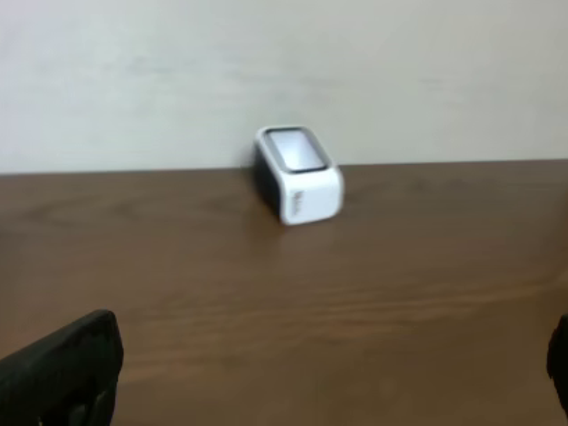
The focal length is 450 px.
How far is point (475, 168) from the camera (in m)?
0.854
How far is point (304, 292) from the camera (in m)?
0.460
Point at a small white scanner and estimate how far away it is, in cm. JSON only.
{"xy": [299, 183], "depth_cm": 55.1}
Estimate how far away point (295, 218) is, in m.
0.566
